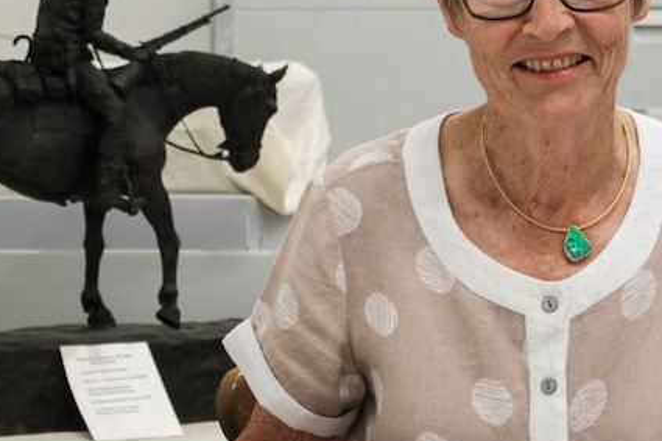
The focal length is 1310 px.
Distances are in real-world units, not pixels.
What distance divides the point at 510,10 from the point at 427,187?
213 mm

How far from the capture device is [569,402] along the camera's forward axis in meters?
1.18

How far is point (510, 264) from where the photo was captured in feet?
3.99

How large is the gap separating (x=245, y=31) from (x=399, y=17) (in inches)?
13.7

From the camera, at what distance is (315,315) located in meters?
1.25

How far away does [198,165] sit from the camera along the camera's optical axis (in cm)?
224

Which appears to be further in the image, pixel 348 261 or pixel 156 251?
pixel 156 251

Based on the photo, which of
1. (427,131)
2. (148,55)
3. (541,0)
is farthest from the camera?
(148,55)

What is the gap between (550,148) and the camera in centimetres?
121

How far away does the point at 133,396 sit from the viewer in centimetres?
184

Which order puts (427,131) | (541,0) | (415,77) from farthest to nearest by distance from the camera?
1. (415,77)
2. (427,131)
3. (541,0)

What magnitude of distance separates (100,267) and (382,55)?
1025mm

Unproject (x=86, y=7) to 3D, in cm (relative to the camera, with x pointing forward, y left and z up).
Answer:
(184, 34, 30)

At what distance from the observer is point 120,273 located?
2.09m

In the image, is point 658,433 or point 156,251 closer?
point 658,433

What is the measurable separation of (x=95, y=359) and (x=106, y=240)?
41cm

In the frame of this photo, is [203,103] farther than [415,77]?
No

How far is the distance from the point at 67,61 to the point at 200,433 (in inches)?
21.5

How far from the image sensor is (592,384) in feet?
3.87

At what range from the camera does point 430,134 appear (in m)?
1.32

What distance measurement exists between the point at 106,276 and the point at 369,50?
101 centimetres

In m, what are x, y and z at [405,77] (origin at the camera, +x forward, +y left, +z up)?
(2.88, -0.16, 0.31)

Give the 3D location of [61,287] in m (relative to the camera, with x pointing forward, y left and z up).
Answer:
(2.09, 0.42, -0.11)
